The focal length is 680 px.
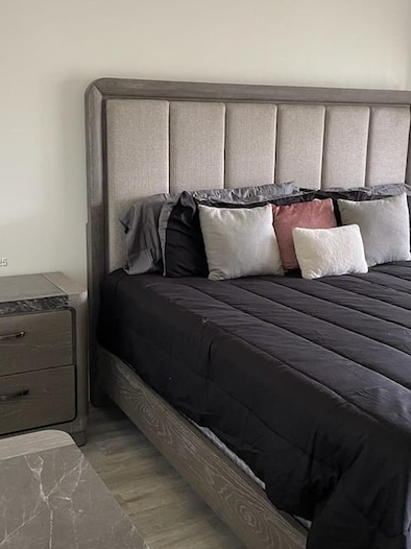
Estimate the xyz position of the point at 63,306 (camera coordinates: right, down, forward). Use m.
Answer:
(-0.55, 0.12, 2.61)

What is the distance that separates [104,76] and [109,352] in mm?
1211

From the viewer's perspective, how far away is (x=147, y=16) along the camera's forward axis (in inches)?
119

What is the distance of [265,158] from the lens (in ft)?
11.1

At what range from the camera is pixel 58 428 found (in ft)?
8.84

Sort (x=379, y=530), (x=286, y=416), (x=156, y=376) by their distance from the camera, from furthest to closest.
(x=156, y=376)
(x=286, y=416)
(x=379, y=530)

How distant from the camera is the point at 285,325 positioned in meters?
2.27

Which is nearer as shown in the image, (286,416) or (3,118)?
(286,416)

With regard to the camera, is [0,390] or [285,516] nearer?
[285,516]

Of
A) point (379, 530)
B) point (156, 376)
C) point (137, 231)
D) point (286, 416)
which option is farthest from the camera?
point (137, 231)

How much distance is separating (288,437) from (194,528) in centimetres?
68

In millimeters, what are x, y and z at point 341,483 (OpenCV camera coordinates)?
(308, 473, 1543)

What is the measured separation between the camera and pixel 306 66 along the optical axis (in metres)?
3.51

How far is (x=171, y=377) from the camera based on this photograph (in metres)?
2.36

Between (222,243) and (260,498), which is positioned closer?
(260,498)

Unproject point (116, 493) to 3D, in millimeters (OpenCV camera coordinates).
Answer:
(-317, 776, 2422)

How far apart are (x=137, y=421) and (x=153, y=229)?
0.82 metres

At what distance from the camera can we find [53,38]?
2.84m

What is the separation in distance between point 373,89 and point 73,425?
2.41 meters

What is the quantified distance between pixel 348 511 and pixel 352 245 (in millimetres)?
1707

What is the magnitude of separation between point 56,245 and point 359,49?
1966 mm

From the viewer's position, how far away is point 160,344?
247 centimetres

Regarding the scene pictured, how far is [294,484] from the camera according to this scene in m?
1.67
